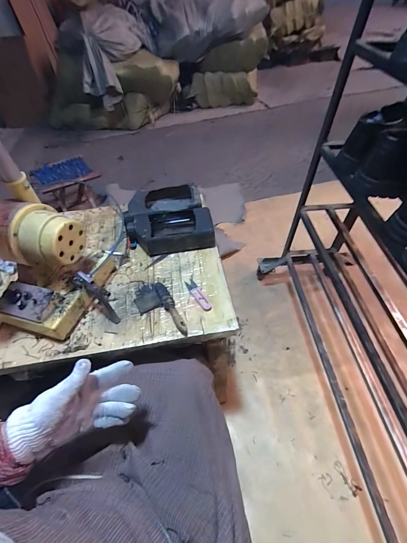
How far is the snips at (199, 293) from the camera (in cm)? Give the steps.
Edges: (186, 281), (209, 311)
Real size across the view ≈ 8.6 cm
Apparent size = √((209 − 186)² + (311 − 281)²) = 38 px
Focal length ≈ 270 px
Depth = focal length × real size ÷ apparent size = 270 × 8.6 ÷ 38 = 61.1 cm
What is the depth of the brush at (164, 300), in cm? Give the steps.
Edges: (156, 282), (184, 336)
Real size across the view ≈ 13.4 cm
Apparent size = √((184 − 156)² + (336 − 282)²) = 61 px
Depth = focal length × real size ÷ apparent size = 270 × 13.4 ÷ 61 = 59.3 cm
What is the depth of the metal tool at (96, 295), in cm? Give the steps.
Edges: (76, 272), (120, 321)
Real size across the view ≈ 13.9 cm
Apparent size = √((120 − 76)² + (321 − 272)²) = 66 px
Depth = focal length × real size ÷ apparent size = 270 × 13.9 ÷ 66 = 56.9 cm
